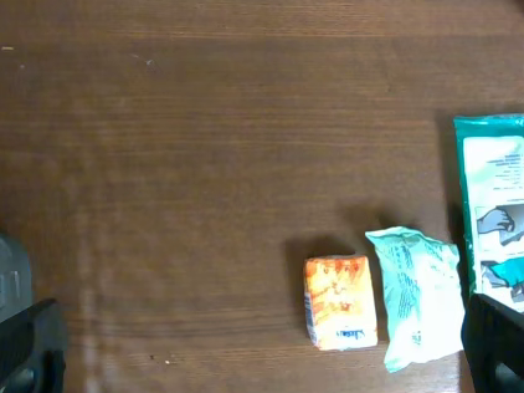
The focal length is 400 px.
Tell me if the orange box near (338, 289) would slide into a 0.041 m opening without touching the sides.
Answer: No
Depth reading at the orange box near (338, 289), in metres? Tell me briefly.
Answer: 0.335 m.
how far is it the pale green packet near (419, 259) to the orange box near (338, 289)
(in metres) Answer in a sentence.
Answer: It comes to 0.069 m.
